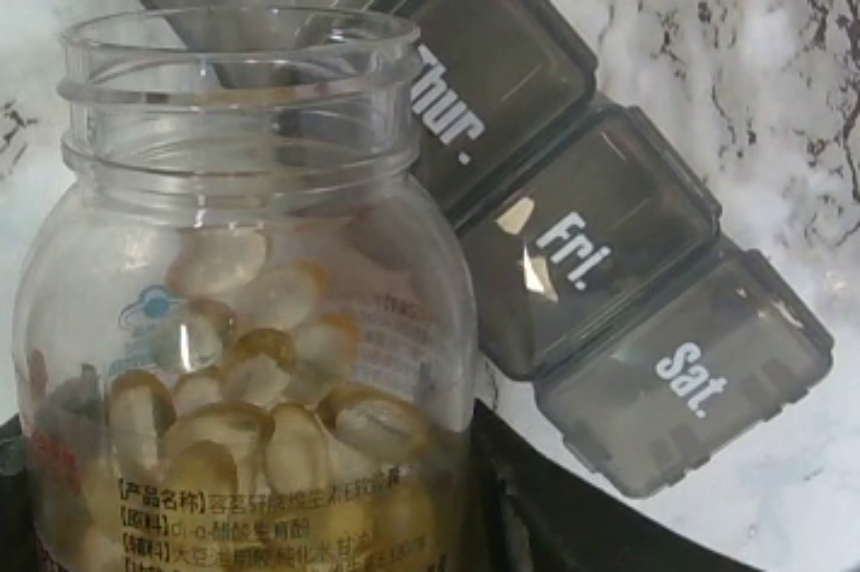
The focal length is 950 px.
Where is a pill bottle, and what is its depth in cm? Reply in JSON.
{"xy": [250, 324], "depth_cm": 8.8}
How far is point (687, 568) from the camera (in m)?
0.073
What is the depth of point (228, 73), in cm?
8.6
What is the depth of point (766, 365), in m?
0.142
